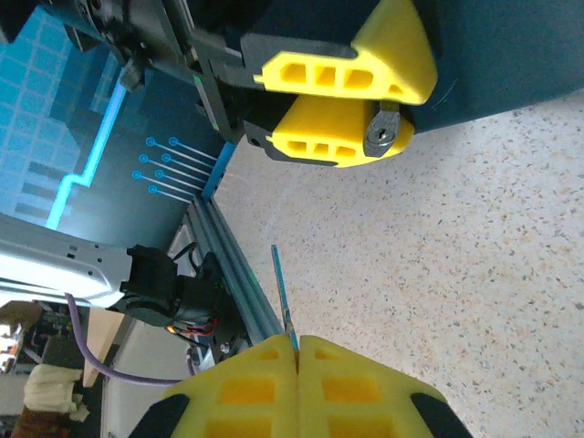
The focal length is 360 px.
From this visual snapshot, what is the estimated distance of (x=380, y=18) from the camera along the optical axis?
11.9 centimetres

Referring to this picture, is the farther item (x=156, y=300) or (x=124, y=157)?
(x=124, y=157)

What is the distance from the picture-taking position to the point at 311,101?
0.167 meters

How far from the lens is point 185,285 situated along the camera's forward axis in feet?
1.579

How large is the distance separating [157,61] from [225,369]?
0.147 meters

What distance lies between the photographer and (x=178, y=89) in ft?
2.220

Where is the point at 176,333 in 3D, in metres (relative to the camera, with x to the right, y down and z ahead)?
(-0.169, 0.160, 0.515)

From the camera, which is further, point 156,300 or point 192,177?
point 192,177

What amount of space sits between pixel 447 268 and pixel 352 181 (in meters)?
0.147

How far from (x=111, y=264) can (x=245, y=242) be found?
0.594 ft

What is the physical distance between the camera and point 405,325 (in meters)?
0.273

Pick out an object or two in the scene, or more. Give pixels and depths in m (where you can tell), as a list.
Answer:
- key (279, 279)
- padlock (382, 134): 0.147 m

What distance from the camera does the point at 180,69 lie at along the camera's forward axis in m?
0.157

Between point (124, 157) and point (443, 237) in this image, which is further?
point (124, 157)

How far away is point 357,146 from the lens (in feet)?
0.532

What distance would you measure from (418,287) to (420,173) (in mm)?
97

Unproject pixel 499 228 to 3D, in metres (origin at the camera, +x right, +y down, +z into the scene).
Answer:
(0.138, 0.004, 0.237)

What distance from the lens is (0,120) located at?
0.591 m
